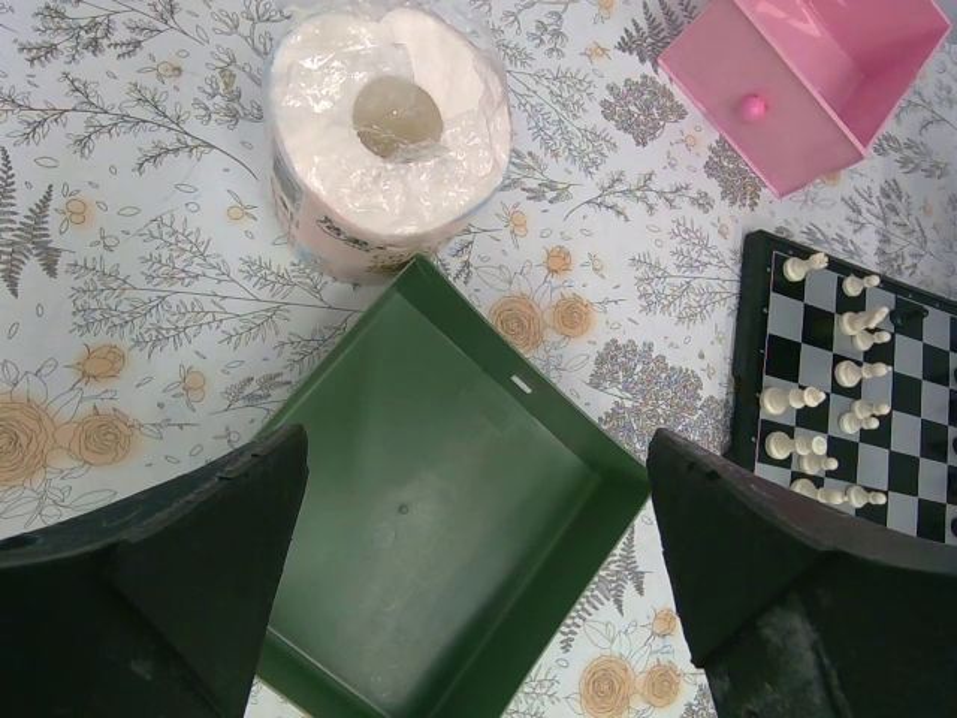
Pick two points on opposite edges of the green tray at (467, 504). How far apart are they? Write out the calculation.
Real size ≈ 19.7 cm
Edges: (278, 688), (548, 382)
Size in the image = √((548 - 278)² + (688 - 382)²) = 408 px
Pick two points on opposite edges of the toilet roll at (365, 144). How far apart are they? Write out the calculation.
Real size ≈ 10.5 cm
Edges: (274, 147), (510, 141)
Size in the image = √((510 - 274)² + (147 - 141)²) = 236 px
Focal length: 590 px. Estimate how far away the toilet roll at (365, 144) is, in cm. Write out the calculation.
Distance = focal length · real size / size in the image = 590 · 10.5 / 236 = 26.2 cm
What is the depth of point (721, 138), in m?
0.453
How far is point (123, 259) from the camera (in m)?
0.309
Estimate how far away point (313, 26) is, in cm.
24.0
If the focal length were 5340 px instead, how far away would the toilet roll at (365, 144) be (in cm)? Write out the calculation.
Distance = focal length · real size / size in the image = 5340 · 10.5 / 236 = 237.6 cm
